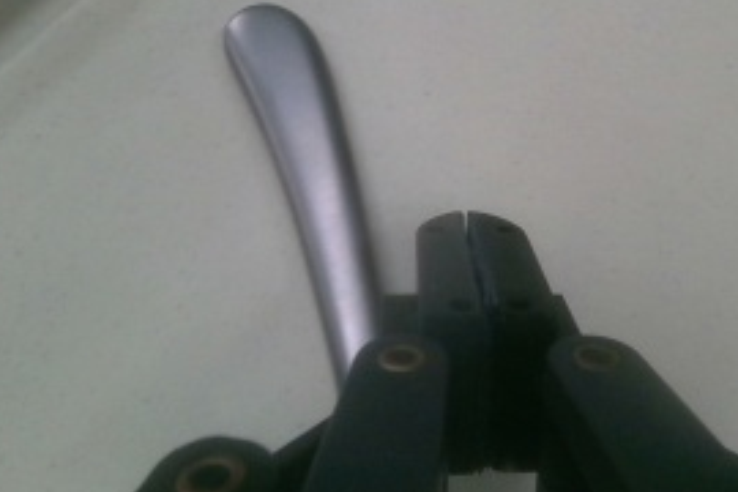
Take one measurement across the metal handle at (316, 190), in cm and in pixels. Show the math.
True span: about 1.5 cm
Edges: (287, 200), (357, 177)
Span in pixels = sqrt((357 - 287)^2 + (200 - 177)^2) = 74 px
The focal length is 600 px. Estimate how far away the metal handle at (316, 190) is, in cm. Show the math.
Depth = focal length * true span / span in pixels = 600 * 1.5 / 74 = 12.2 cm
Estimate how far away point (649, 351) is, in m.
0.12
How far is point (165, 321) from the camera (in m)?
0.11
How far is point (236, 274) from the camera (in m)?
0.11
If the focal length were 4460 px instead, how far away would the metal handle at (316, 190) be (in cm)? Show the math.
Depth = focal length * true span / span in pixels = 4460 * 1.5 / 74 = 90.4 cm
